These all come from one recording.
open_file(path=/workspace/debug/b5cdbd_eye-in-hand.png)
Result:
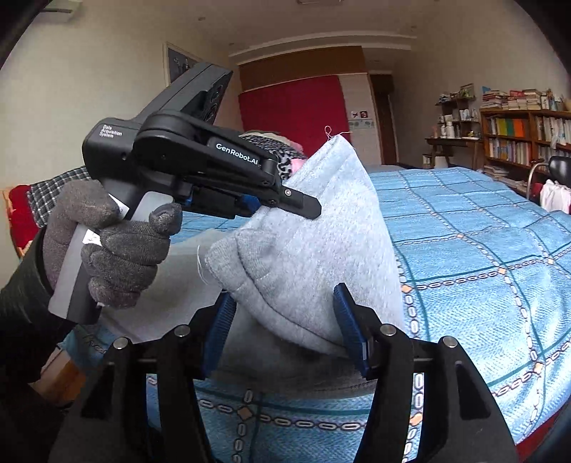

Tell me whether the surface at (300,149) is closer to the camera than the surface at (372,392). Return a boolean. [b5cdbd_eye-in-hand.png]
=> false
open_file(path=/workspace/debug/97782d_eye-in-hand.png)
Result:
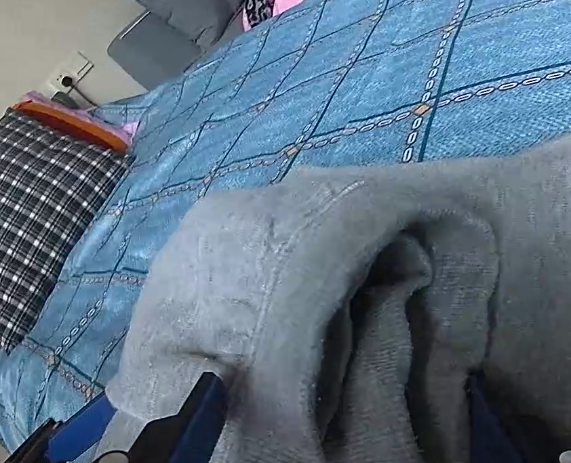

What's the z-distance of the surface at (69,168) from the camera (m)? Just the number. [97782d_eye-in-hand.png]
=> 0.77
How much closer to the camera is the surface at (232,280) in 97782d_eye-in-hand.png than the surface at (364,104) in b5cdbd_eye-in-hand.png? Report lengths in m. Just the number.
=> 3.19
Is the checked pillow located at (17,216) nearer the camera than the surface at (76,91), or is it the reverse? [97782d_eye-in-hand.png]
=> checked pillow located at (17,216)
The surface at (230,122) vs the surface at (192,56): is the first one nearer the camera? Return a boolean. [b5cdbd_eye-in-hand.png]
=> false
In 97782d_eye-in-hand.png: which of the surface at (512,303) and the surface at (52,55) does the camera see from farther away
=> surface at (52,55)
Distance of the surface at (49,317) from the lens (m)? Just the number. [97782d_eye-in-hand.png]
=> 0.59
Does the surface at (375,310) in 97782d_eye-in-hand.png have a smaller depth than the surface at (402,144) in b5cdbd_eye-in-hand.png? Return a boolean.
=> true
